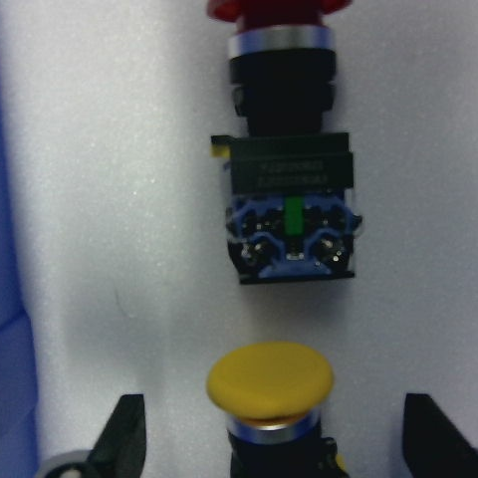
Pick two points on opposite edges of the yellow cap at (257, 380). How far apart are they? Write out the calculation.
Actual size ≈ 3.8 cm
Edge pixels: (207, 380), (333, 380)
Size in pixels = 333 - 207 = 126 px
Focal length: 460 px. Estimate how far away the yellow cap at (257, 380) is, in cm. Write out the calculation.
Depth = focal length × actual size / size in pixels = 460 × 3.8 / 126 = 13.9 cm
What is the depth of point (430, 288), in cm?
15.9
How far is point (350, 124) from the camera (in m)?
0.15
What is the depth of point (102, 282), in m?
0.16
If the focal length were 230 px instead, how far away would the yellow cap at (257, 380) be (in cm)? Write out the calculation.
Depth = focal length × actual size / size in pixels = 230 × 3.8 / 126 = 6.9 cm
